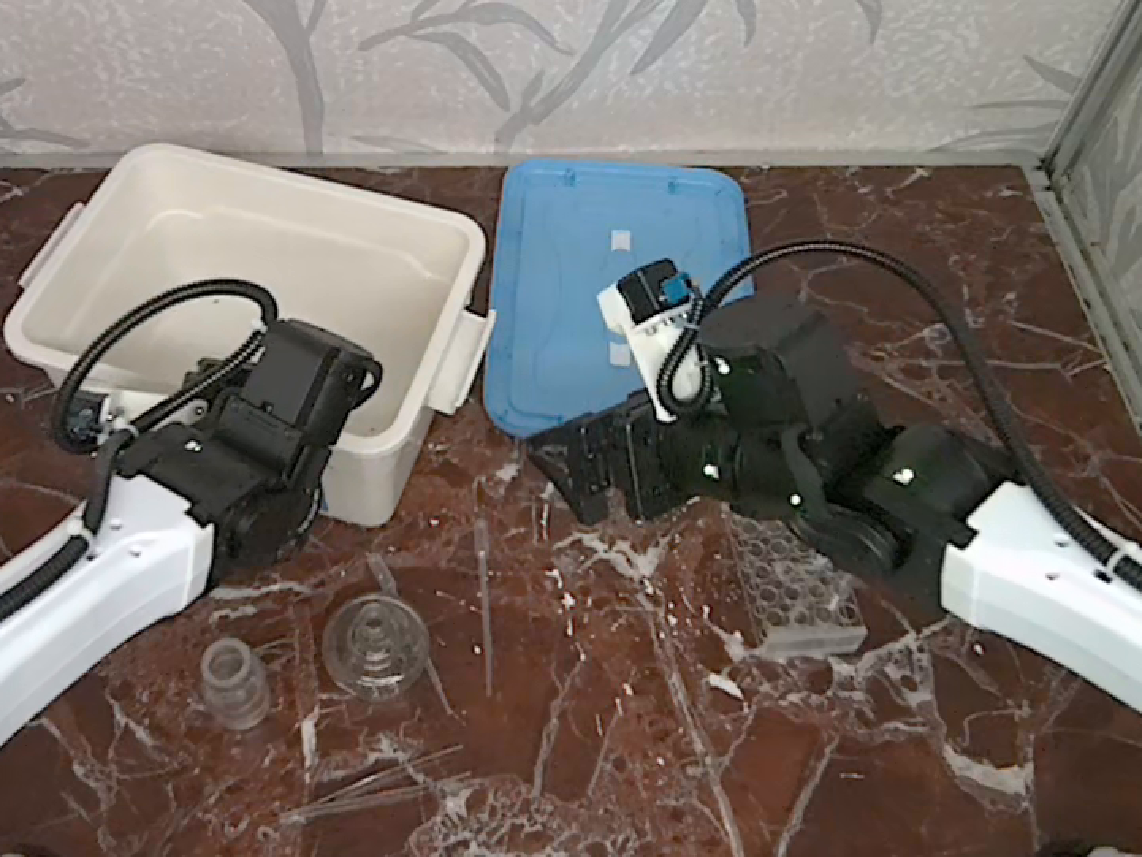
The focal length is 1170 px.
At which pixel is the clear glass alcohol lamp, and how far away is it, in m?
(376, 645), 0.847 m
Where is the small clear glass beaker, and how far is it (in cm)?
(233, 681), 81.2 cm
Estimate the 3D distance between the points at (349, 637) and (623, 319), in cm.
32.9
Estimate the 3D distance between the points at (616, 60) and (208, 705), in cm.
71.7
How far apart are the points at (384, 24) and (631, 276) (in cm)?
54.5
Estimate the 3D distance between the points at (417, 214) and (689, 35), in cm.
38.2
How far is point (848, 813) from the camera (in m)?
0.83
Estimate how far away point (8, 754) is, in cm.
85.9
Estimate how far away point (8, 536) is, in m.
0.96
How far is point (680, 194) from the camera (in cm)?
121.4
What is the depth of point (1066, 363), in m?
1.08
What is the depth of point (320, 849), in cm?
81.4
